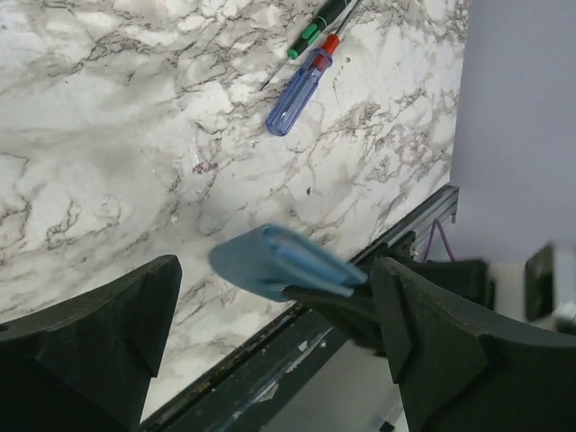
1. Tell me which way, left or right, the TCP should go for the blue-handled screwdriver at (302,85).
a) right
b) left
a
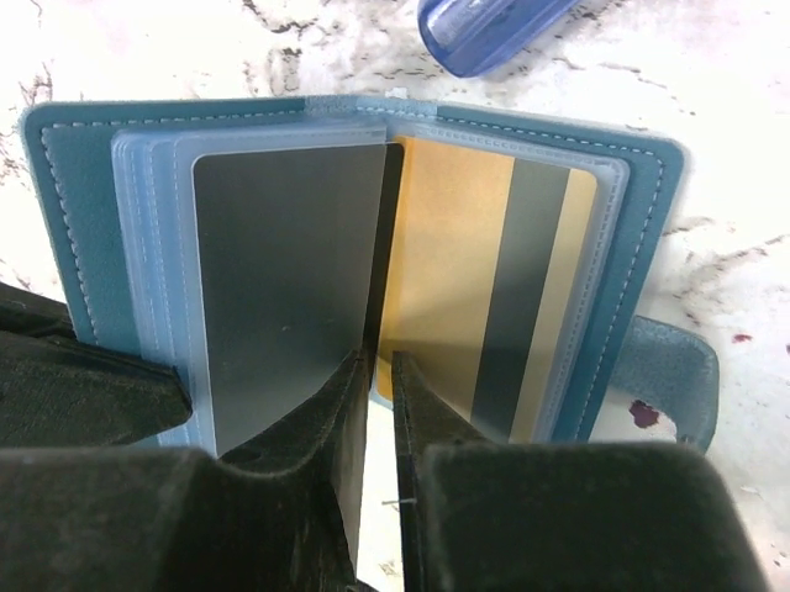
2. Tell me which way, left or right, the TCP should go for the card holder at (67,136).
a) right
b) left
b
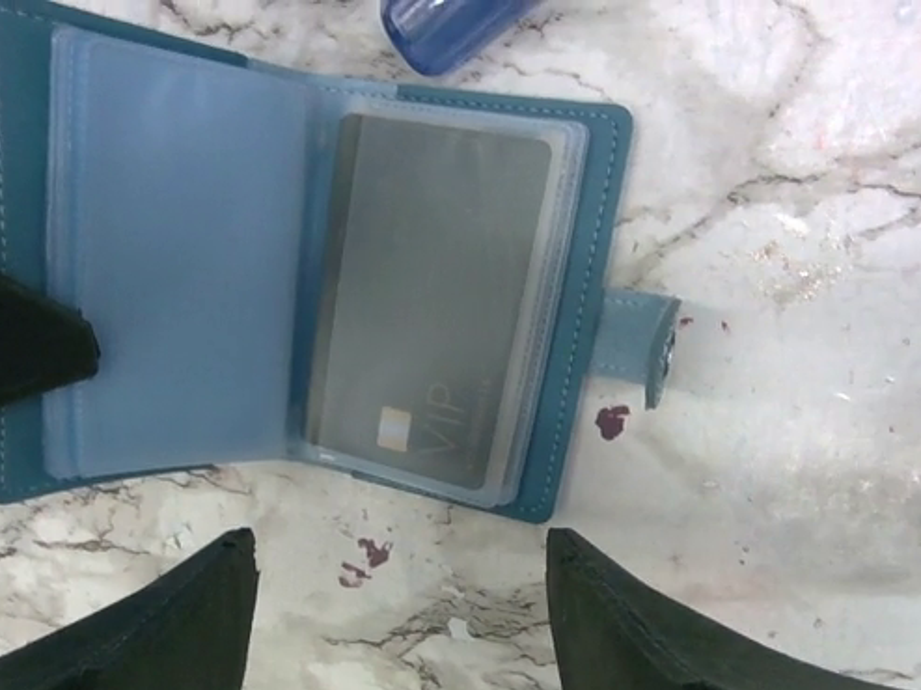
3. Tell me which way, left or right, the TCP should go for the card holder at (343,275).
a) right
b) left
b
